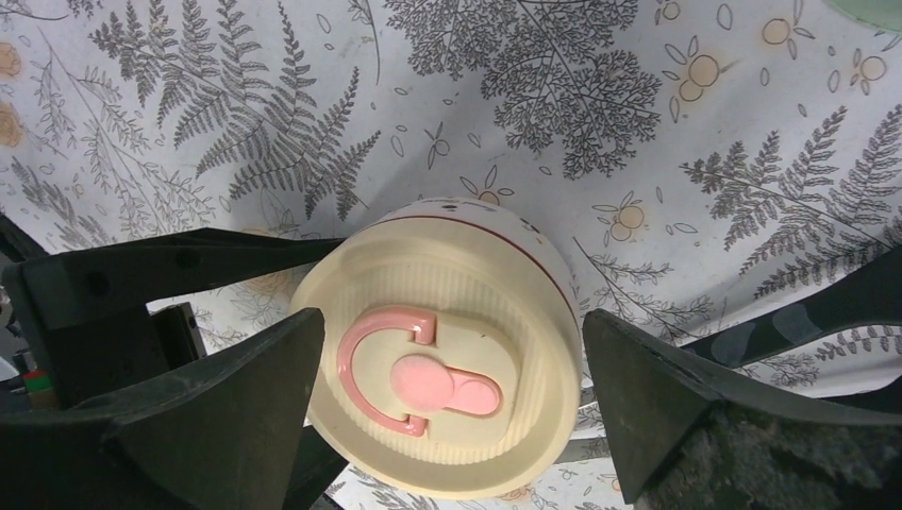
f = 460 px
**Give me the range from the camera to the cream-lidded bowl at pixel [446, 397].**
The cream-lidded bowl at pixel [446, 397] sits about 16.9 centimeters away.

